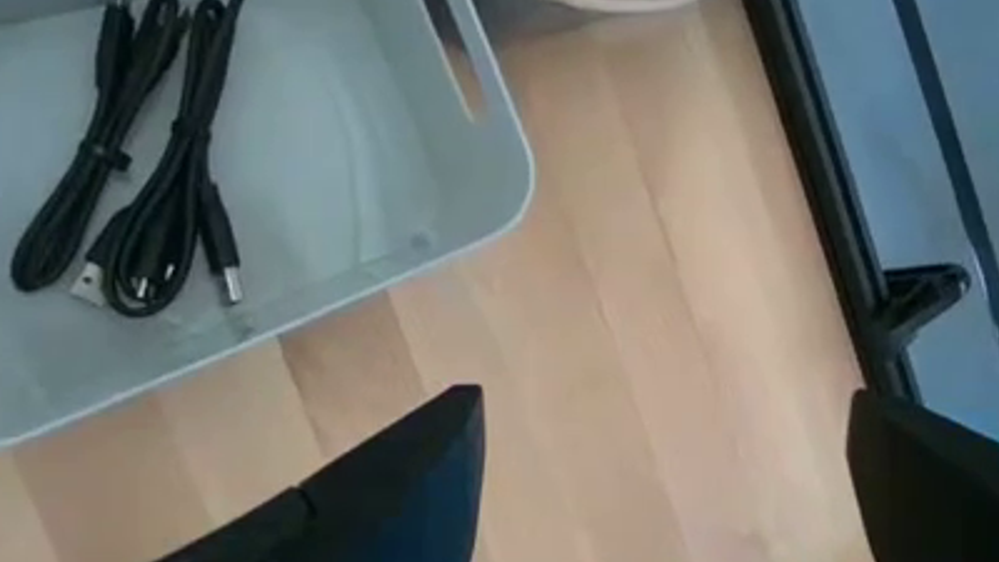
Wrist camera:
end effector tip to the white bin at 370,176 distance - 26.0 centimetres
